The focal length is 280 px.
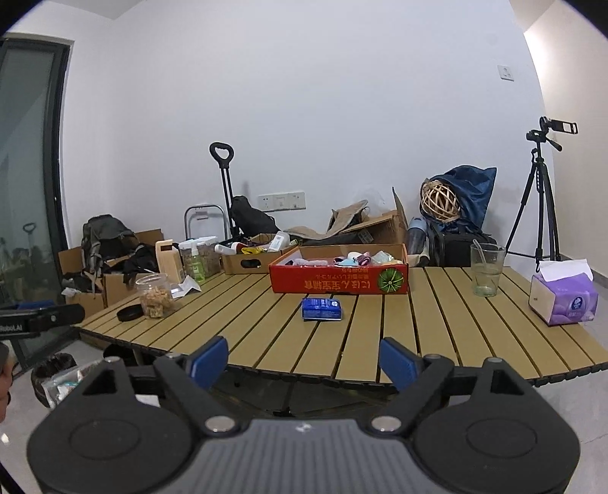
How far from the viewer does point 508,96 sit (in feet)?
3.086

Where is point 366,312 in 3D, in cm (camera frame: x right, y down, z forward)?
(11.9, 7.4, 53.6)

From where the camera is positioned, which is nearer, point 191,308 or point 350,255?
point 191,308

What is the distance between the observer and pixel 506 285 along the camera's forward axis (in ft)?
1.851

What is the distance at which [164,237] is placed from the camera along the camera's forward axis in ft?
5.479

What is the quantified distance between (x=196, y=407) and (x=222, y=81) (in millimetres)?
1734

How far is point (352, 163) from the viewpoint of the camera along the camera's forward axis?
128.0cm

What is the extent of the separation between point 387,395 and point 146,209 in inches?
73.29

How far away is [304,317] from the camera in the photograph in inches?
20.59

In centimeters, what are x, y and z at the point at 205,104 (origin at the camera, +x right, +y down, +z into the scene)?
(-58.3, -99.0, 135.6)

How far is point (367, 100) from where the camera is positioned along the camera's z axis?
3.818 feet

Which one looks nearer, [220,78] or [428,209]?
[428,209]

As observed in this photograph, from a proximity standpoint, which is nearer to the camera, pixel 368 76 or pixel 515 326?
pixel 515 326

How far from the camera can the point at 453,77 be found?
39.52 inches

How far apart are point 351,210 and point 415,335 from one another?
0.722 meters

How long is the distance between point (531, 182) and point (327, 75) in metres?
1.084

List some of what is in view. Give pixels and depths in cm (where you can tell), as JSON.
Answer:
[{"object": "tripod", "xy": [540, 198], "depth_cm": 84.2}, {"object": "purple tissue pack", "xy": [562, 298]}, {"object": "blue tissue pack", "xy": [322, 309], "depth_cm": 51.7}, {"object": "slatted table", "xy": [380, 327], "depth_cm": 47.3}, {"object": "glass", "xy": [487, 270]}, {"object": "red cardboard box", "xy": [338, 279], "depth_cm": 63.1}]

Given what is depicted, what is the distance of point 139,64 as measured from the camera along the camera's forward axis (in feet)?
4.425
